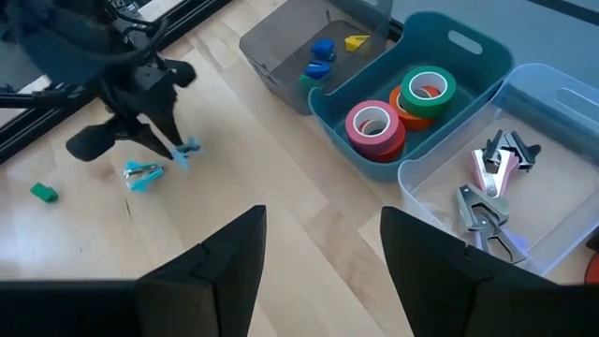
[request] Determine the axial distance between the fingertips and the teal bin at <440, 43>. I need it in centimetres. Return JSON.
[reply] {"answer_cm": 32.6}
[request] For the fingertips to meet the tape at <427, 76>, what sideways, vertical and forward/back shift is required, in centimetres? Return JSON. Count right and down and forward as positive.
[reply] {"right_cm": 14.8, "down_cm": -3.0, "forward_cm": 29.2}
[request] what's the in-plane offset to the teal bin at <440, 43> from the tool tip's line
I need it in centimetres. Return JSON. Count right and down as positive.
[reply] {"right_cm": 17.3, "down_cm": -6.9}
